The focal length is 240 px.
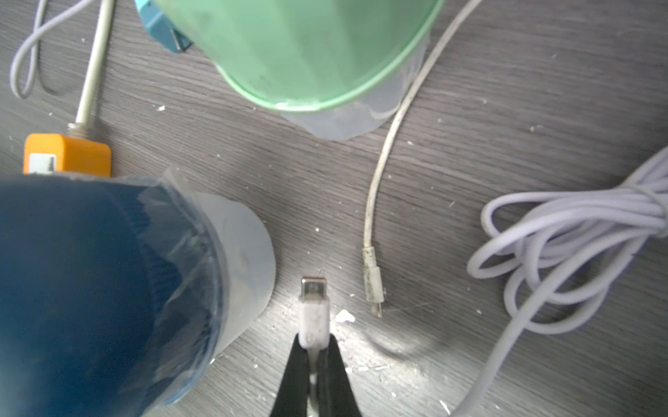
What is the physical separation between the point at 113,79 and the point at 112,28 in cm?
4.1

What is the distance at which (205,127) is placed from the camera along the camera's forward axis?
165mm

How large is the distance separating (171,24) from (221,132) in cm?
6.6

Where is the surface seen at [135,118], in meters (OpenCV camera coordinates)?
(-0.161, -0.068, 0.183)

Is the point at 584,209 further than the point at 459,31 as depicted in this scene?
No

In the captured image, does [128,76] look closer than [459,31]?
No

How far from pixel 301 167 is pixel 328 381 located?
10.7 cm

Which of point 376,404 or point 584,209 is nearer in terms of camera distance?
point 584,209

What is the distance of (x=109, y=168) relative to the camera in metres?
0.188

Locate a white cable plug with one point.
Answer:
(314, 308)

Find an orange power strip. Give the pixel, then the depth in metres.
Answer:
[66,154], 0.162 metres

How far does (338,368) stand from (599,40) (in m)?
0.165

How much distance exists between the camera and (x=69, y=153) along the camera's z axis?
0.536 ft

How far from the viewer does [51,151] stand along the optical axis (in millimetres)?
162

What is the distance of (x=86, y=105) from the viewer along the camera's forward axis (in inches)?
7.30

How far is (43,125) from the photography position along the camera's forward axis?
0.212 metres

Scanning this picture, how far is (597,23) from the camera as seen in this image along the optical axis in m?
0.111

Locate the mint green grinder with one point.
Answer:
(298,52)

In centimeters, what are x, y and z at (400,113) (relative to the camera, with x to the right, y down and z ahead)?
(3.4, -4.6, 12.7)

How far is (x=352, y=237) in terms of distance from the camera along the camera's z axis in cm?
13.8
